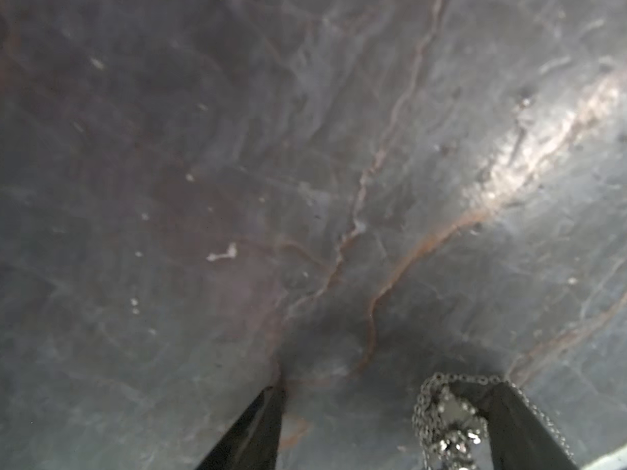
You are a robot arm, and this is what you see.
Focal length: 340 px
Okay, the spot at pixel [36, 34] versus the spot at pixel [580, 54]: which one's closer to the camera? The spot at pixel [580, 54].
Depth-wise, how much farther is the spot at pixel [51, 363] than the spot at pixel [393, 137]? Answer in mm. ~41 millimeters.
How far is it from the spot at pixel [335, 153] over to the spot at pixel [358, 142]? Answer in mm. ~5 millimeters.
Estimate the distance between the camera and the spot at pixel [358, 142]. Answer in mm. ~71 millimeters.
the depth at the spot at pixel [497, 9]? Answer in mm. ~56 millimeters.
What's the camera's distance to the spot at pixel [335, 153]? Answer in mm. ~73 millimeters.
